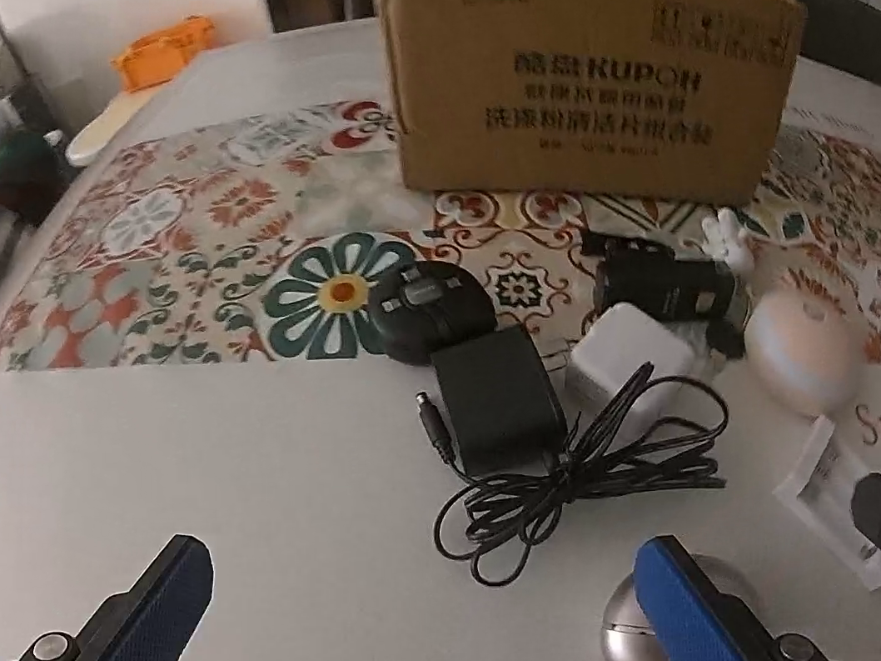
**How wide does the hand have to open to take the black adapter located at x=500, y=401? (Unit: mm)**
Best guess: 41 millimetres.

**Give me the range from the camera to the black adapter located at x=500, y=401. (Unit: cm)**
18.9 centimetres or so.

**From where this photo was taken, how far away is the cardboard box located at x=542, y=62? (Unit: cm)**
The camera is 21.8 centimetres from the cardboard box located at x=542, y=62.

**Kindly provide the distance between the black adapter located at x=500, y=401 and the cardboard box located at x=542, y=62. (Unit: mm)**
Best guess: 178 millimetres.

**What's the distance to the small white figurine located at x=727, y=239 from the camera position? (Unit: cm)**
It's roughly 23.5 centimetres from the lens.

